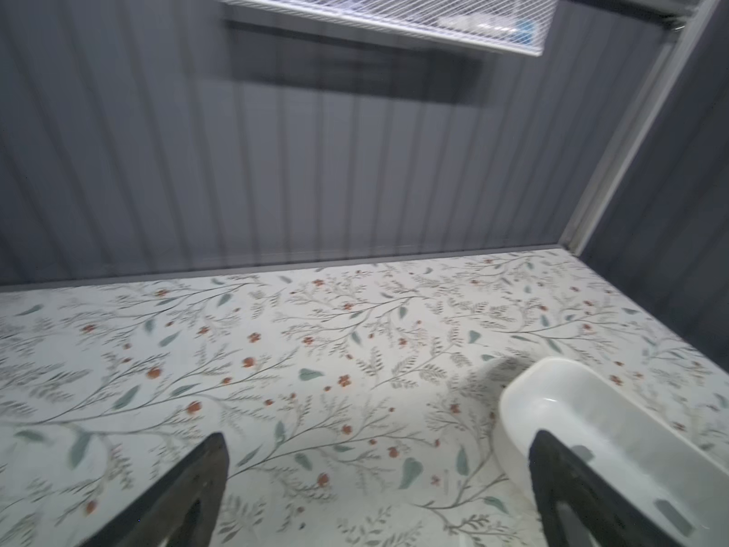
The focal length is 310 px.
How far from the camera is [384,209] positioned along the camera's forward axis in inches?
23.64

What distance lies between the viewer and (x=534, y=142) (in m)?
0.60

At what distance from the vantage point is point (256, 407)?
0.36m

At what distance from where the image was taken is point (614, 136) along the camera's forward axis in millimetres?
637

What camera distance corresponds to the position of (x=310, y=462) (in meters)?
0.32

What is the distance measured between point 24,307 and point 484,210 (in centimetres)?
78.3

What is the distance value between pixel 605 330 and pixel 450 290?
0.27 meters

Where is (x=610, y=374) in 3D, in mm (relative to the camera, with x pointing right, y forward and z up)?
(371, 445, -141)

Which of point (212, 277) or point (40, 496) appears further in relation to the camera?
point (212, 277)

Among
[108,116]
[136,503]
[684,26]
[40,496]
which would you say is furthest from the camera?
[684,26]

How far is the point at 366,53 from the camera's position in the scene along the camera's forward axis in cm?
44.7

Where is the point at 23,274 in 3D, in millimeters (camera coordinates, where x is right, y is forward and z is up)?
(-528, 501, -1)

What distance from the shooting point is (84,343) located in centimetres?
40.7

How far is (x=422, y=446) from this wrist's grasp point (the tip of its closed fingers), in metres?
0.29

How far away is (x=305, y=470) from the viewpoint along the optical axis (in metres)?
0.31

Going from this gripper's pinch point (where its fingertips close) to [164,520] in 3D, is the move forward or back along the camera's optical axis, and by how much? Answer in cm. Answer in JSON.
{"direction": "back", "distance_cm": 2.5}

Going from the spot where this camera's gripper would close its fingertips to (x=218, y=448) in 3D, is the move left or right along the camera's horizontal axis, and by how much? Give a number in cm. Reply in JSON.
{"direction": "left", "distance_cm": 4.6}

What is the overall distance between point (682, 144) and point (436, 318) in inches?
22.52

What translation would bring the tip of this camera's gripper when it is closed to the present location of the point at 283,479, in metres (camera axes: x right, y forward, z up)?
(-0.083, 0.212, -0.139)

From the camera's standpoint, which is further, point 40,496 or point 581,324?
point 581,324

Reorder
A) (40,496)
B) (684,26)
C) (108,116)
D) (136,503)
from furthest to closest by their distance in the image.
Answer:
(684,26)
(108,116)
(40,496)
(136,503)

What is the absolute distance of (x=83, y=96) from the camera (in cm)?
40.1

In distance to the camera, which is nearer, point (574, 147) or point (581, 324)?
point (581, 324)

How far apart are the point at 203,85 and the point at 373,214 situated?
32.1 centimetres

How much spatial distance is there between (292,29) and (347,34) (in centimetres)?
7.5

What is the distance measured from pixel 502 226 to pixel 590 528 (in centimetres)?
71.1

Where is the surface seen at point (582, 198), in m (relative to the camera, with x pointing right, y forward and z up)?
(0.529, 0.718, 0.168)
